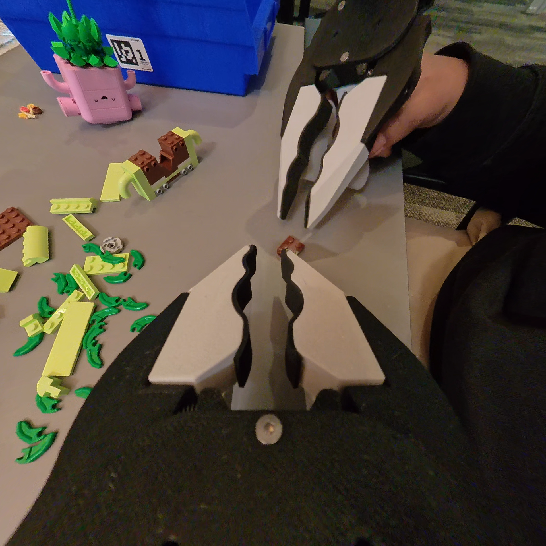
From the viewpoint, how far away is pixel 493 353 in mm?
127

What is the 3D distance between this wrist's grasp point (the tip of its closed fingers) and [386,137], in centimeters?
13.6

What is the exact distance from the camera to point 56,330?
0.16 metres

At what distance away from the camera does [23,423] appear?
0.13 metres

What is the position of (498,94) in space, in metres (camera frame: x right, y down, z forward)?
(0.187, -0.148, 0.190)

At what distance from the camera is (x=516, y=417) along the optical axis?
0.380 feet

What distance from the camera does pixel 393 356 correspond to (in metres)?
0.07

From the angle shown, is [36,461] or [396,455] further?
[36,461]

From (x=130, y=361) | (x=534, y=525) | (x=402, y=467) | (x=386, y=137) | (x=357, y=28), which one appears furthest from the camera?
(x=386, y=137)

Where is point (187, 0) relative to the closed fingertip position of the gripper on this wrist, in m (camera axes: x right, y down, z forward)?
(-0.080, -0.240, 0.061)

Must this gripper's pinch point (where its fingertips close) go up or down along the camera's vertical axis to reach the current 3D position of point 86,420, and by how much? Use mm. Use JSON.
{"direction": "down", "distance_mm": 50}

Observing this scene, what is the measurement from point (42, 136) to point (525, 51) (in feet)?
10.74

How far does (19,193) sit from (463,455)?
0.34m

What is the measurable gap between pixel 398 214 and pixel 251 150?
16.6 cm

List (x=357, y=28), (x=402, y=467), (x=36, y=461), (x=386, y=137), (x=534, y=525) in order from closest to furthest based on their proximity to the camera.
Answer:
(x=402, y=467) < (x=534, y=525) < (x=36, y=461) < (x=357, y=28) < (x=386, y=137)

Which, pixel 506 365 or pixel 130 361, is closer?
pixel 130 361

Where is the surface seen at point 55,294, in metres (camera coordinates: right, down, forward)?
(-0.162, 0.016, 0.171)

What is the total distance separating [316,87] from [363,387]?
0.21 m

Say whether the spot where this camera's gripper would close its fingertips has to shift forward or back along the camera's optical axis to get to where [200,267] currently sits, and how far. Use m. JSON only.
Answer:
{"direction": "forward", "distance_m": 0.033}

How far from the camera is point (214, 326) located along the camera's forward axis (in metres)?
0.08

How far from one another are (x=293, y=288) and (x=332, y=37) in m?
0.19

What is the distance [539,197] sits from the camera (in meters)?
0.24

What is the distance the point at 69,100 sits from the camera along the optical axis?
22.6 centimetres

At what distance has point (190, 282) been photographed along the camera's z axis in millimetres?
179

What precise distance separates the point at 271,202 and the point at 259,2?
1.158 feet

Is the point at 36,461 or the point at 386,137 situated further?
the point at 386,137

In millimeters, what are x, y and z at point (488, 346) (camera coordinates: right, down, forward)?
(121, 41, 129)
